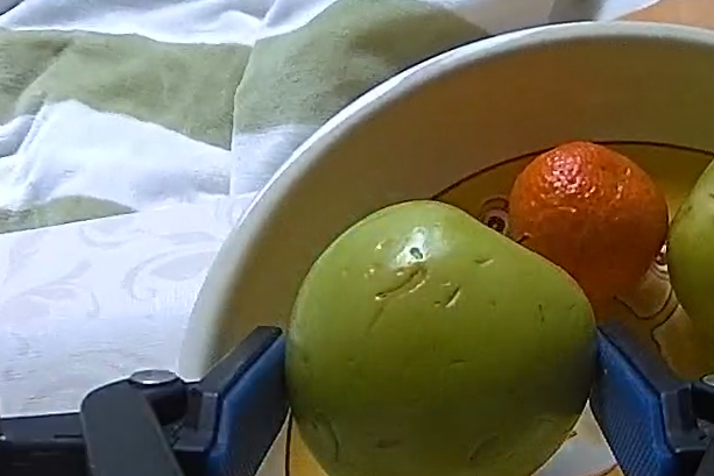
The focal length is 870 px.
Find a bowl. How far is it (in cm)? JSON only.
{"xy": [451, 129], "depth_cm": 20.1}
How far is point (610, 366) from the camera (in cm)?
12.5
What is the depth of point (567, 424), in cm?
13.2
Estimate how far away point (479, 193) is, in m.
0.21
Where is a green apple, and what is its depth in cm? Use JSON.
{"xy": [438, 350], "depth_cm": 12.1}
